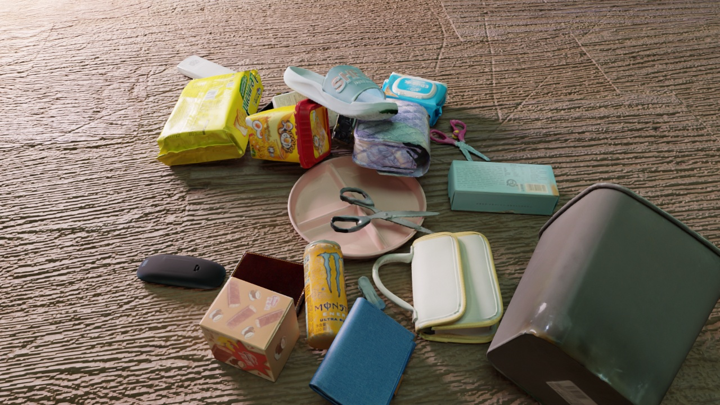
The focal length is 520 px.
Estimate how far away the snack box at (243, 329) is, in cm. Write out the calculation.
Endpoints: (207, 309), (295, 344)
Actual size ≈ 12.3 cm
Size in the image = sqrt((295 - 207)^2 + (344 - 309)^2) = 95 px
Depth = focal length * actual size / size in the image = 520 * 12.3 / 95 = 67.3 cm
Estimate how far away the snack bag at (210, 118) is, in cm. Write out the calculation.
Endpoints: (158, 137), (248, 137)
Actual size ≈ 17.3 cm
Size in the image = 248 - 158 = 90 px
Depth = focal length * actual size / size in the image = 520 * 17.3 / 90 = 100.0 cm
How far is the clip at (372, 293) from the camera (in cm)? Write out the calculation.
Endpoints: (359, 277), (381, 310)
Actual size ≈ 5.7 cm
Size in the image = sqrt((381 - 359)^2 + (310 - 277)^2) = 40 px
Depth = focal length * actual size / size in the image = 520 * 5.7 / 40 = 74.1 cm
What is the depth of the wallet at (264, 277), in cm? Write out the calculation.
Endpoints: (238, 261), (304, 300)
Actual size ≈ 11.3 cm
Size in the image = sqrt((304 - 238)^2 + (300 - 261)^2) = 77 px
Depth = focal length * actual size / size in the image = 520 * 11.3 / 77 = 76.3 cm
